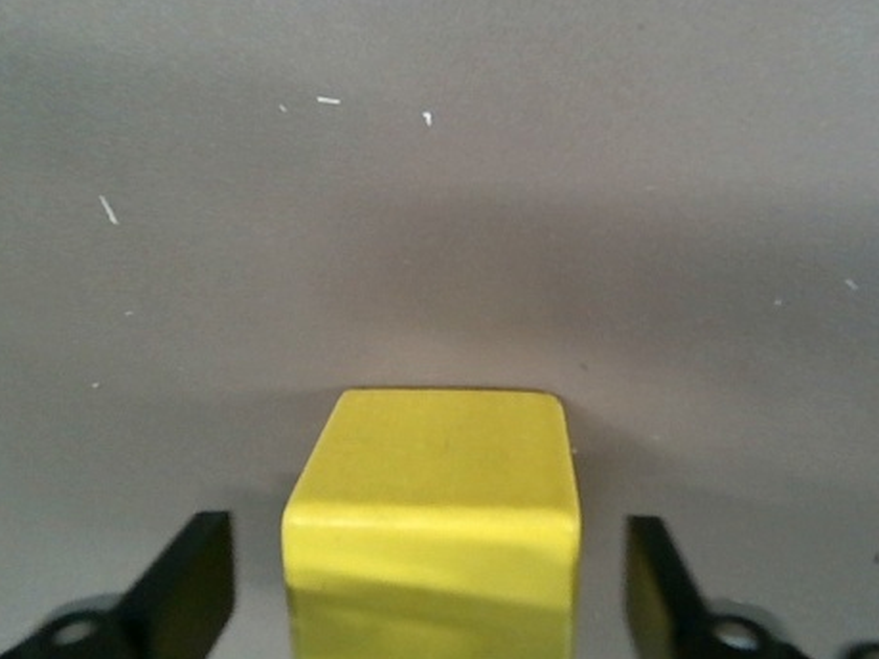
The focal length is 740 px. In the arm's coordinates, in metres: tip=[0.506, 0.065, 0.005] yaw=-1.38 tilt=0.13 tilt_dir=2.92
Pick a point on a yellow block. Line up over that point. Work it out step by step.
Yellow block: pixel (431, 522)
Where the gripper would land: (436, 541)
Error right in the picture ≈ 0.005 m
Error up in the picture ≈ 0.029 m
Picture right, in the arm's axes = (cos(yaw), sin(yaw)) = (cos(-1.38), sin(-1.38)) = (0.190, -0.982)
Picture up, in the arm's axes = (-sin(yaw), cos(yaw)) = (0.982, 0.190)
Move = error right · picture right + error up · picture up = 0.005 · (0.190, -0.982) + 0.029 · (0.982, 0.190) = (0.029, 0.001) m
Goal = tip + move = (0.506, 0.065) + (0.029, 0.001) = (0.535, 0.066) m
Length of the move = √(0.029² + 0.001²) = 0.029 m
Lined up before the move (within 0.02 m)? 0.029 ≥ 0.02, so no
